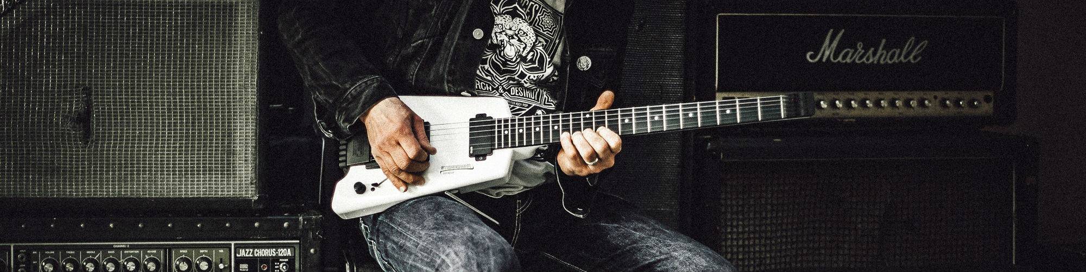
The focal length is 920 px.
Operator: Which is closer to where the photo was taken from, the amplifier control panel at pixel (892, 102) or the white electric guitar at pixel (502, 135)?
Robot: white electric guitar
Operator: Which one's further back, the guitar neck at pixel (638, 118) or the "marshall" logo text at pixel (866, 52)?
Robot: "marshall" logo text
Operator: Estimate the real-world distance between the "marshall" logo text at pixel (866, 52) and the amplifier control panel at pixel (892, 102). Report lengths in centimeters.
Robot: 12
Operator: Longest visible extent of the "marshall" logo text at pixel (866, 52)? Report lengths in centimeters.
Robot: 25
